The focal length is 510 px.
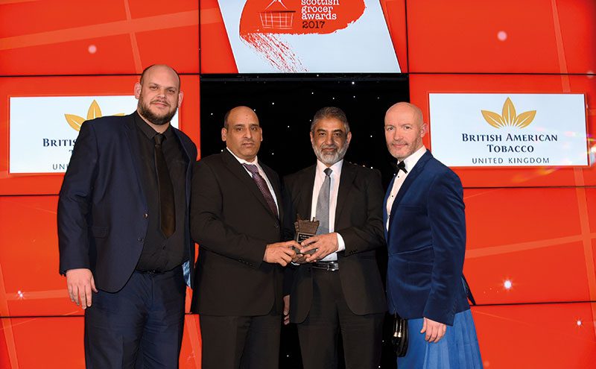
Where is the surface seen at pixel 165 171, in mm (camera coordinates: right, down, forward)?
(-694, -66, 2650)

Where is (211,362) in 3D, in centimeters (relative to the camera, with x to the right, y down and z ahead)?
(-47, 96, 274)

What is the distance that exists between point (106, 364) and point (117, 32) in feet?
9.37

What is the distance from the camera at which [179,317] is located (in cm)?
265

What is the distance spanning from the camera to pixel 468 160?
14.0 ft

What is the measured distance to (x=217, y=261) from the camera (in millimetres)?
2828

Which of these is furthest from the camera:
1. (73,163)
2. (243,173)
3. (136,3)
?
(136,3)

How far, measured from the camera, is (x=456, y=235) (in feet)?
7.69

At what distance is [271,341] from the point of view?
285cm

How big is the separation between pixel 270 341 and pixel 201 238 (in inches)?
27.5

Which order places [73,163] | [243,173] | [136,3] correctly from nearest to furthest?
[73,163] → [243,173] → [136,3]

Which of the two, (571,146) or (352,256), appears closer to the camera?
(352,256)

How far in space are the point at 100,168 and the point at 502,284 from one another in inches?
131

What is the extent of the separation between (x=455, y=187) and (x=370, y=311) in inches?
36.5

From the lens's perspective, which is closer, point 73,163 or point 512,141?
point 73,163

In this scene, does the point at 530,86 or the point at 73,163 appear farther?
the point at 530,86

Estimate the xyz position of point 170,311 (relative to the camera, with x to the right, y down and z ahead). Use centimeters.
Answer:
(-65, 64, 258)

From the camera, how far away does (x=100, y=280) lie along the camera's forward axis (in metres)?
2.41

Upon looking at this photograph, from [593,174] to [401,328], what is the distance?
9.38ft

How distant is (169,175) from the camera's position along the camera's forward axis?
2.68 metres

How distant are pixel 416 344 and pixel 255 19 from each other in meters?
2.94

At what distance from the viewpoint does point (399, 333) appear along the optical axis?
2.50 meters

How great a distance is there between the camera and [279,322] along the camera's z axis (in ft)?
9.50
